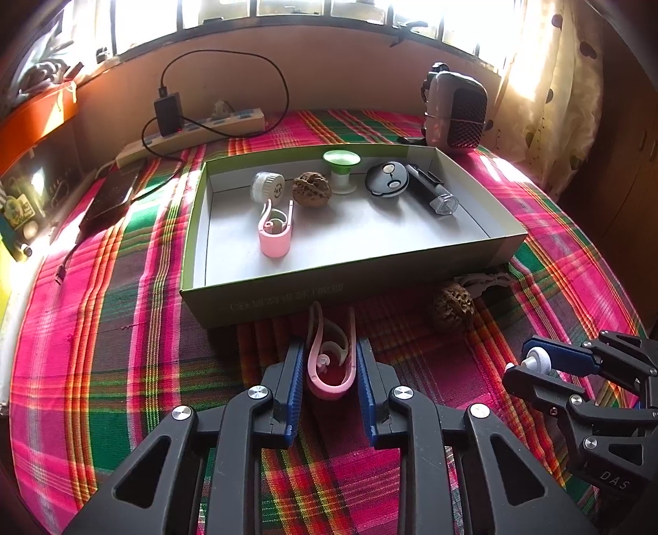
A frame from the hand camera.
point 274,117 depth estimate = 15.3 inches
range point 508,354 to point 274,117 = 19.1 inches
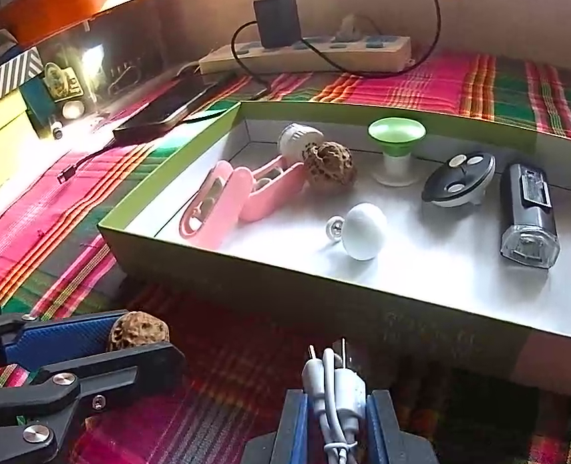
point 51,57 depth estimate = 19.7 inches
range point 137,57 to point 194,408 = 22.5 inches
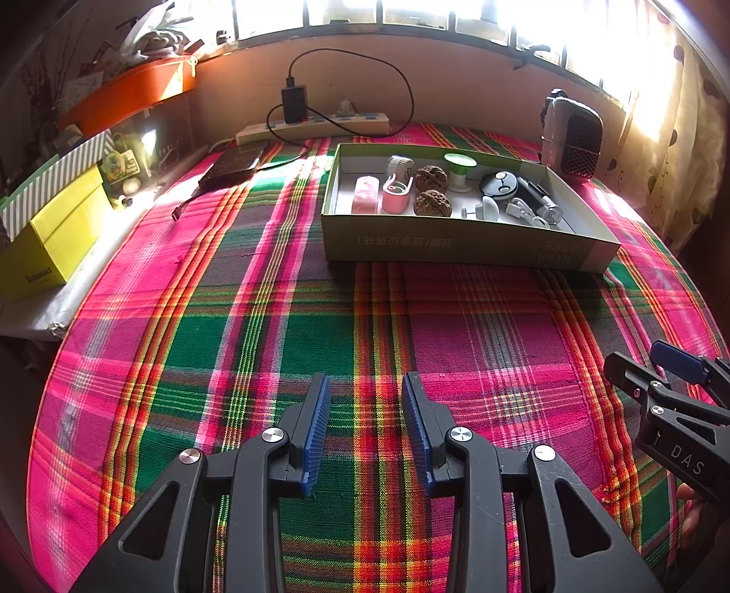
point 337,176 depth estimate = 9.1 inches
range point 498,345 to point 337,176 = 7.6 inches
